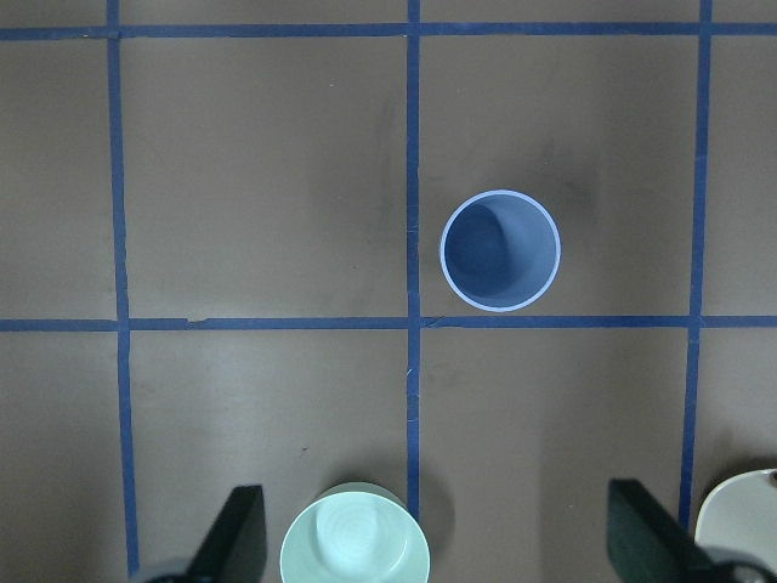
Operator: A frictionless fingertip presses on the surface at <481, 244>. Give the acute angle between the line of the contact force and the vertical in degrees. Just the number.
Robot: 2
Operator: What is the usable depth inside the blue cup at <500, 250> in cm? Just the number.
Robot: 10.3
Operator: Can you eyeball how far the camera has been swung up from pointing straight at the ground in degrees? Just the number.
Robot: 6
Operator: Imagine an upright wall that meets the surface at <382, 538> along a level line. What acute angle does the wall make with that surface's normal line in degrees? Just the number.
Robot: 7
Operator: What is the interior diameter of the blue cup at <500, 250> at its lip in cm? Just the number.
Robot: 7.2
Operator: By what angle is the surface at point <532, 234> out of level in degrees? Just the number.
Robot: 85
